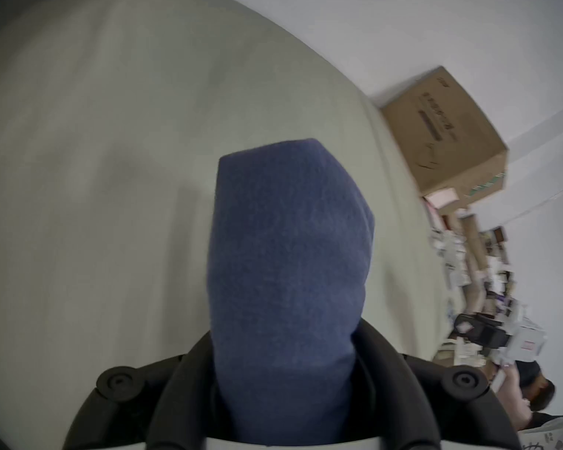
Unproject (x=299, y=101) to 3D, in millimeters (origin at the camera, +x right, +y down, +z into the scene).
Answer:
(35, -255, 385)

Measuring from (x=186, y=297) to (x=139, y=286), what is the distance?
0.128 feet

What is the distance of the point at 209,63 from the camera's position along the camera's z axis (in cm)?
26.0

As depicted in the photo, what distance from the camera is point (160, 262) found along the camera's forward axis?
150mm

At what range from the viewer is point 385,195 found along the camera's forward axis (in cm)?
48.9

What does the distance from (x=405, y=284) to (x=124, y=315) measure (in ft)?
1.568

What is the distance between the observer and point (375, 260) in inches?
13.64

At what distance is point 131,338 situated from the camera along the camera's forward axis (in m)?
0.115

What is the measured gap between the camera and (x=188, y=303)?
0.500 feet

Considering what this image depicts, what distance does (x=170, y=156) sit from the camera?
7.17 inches

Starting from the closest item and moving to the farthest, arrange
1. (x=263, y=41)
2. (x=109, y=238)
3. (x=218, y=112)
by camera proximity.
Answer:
(x=109, y=238)
(x=218, y=112)
(x=263, y=41)

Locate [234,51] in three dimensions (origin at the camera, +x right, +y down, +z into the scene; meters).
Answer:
(-0.098, -0.343, 0.317)

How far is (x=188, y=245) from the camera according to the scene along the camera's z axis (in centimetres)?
16.9

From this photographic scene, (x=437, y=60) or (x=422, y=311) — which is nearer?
(x=422, y=311)

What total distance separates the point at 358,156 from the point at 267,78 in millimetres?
276

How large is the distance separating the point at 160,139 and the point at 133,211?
8.2 centimetres

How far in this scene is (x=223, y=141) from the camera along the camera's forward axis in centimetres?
22.9

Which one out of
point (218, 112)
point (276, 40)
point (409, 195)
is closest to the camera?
point (218, 112)

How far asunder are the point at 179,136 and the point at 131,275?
145 millimetres

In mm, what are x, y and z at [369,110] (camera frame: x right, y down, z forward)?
(398, -520, 809)

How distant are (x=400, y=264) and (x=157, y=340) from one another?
454 millimetres

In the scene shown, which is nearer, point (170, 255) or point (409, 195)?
point (170, 255)

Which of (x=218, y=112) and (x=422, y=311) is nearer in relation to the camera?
(x=218, y=112)
